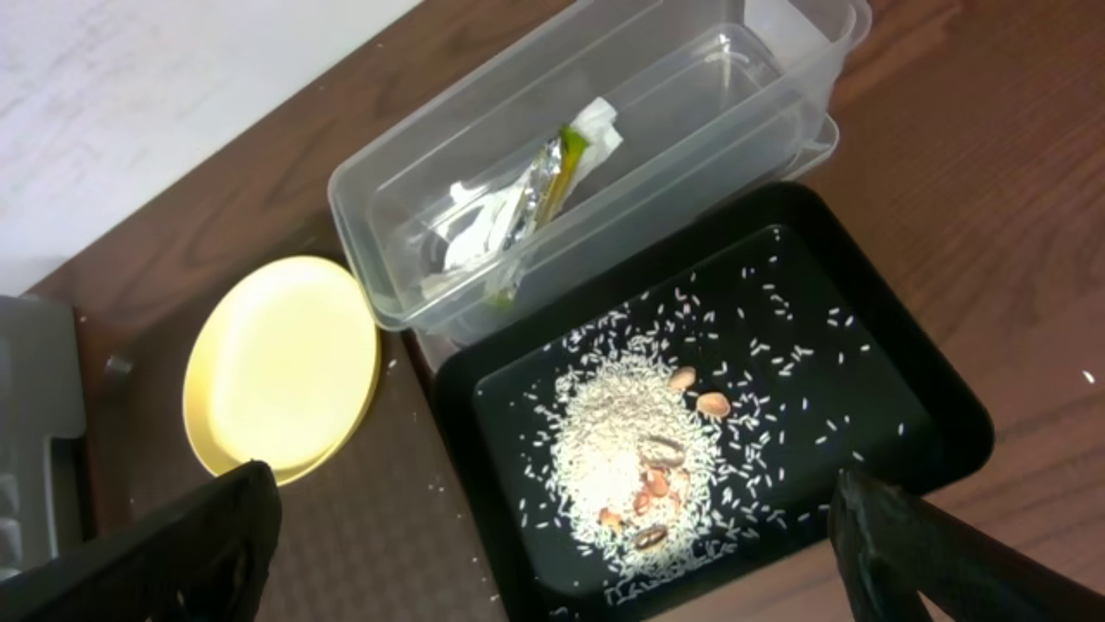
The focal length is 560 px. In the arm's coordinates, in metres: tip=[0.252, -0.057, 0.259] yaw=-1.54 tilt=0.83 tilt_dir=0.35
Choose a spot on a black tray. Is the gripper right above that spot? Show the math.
Black tray: at (919, 432)
Spot straight below the gripper: (694, 514)
Error right in the image ~ 0.124 m
Error up in the image ~ 0.042 m
Image right, in the arm's axes = (cos(yaw), sin(yaw)) = (cos(-1.54), sin(-1.54)) = (0.031, -1.000)
Image up, in the arm's axes = (-sin(yaw), cos(yaw)) = (1.000, 0.031)
Move = error right * image right + error up * image up = 0.124 * (0.031, -1.000) + 0.042 * (1.000, 0.031) = (0.046, -0.123) m
Goal = tip + move = (0.252, -0.057) + (0.046, -0.123) = (0.298, -0.180) m
Distance to move = sqrt(0.046**2 + (-0.123)**2) = 0.131 m
Lined up (within 0.02 m)? 0.131 >= 0.02, so no
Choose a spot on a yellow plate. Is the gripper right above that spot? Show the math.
Yellow plate: at (285, 353)
Spot straight below the gripper: (694, 514)
Error right in the image ~ -0.315 m
Error up in the image ~ 0.123 m
Image right, in the arm's axes = (cos(yaw), sin(yaw)) = (cos(-1.54), sin(-1.54)) = (0.031, -1.000)
Image up, in the arm's axes = (-sin(yaw), cos(yaw)) = (1.000, 0.031)
Move = error right * image right + error up * image up = -0.315 * (0.031, -1.000) + 0.123 * (1.000, 0.031) = (0.113, 0.319) m
Goal = tip + move = (0.252, -0.057) + (0.113, 0.319) = (0.365, 0.262) m
Distance to move = sqrt(0.113**2 + 0.319**2) = 0.338 m
Lined up (within 0.02 m)? 0.338 >= 0.02, so no
